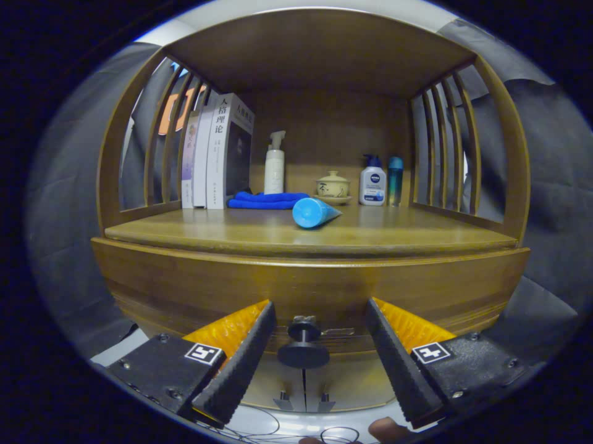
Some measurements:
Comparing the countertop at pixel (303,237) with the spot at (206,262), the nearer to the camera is the spot at (206,262).
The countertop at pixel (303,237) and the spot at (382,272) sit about 69 mm from each other.
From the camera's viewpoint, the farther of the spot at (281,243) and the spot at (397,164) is the spot at (397,164).
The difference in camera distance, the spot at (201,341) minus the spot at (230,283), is -59 mm.
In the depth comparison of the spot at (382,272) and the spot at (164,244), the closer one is the spot at (382,272).
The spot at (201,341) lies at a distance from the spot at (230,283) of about 63 mm.
